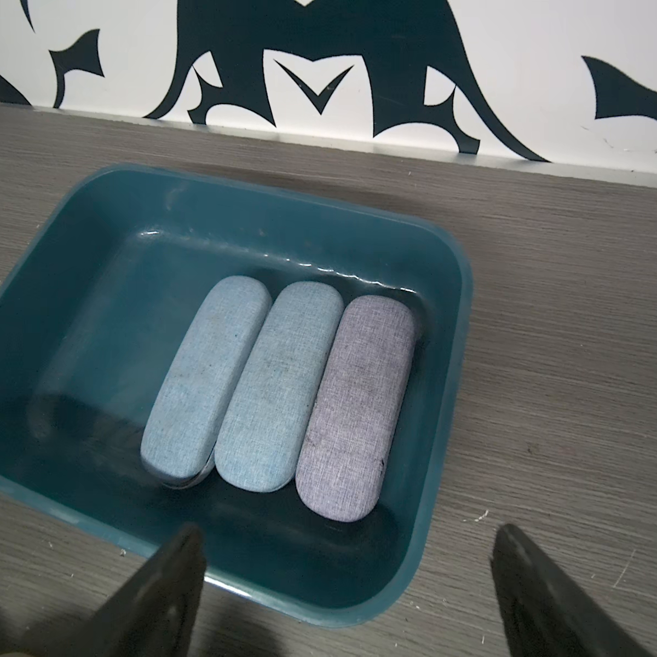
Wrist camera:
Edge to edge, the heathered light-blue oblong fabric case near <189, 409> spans 5.3 centimetres.
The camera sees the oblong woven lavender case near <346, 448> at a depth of 24.6 centimetres.
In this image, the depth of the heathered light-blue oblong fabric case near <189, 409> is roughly 27.0 centimetres.
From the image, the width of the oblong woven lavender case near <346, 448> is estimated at 5.7 centimetres.
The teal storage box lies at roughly 31.3 centimetres from the camera.
